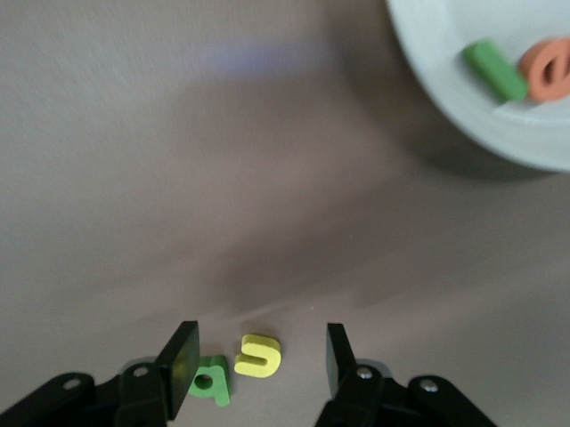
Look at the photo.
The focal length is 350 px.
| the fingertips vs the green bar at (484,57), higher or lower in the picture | Lower |
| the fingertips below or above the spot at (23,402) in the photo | Above |
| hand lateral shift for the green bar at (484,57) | Right by 92 mm |
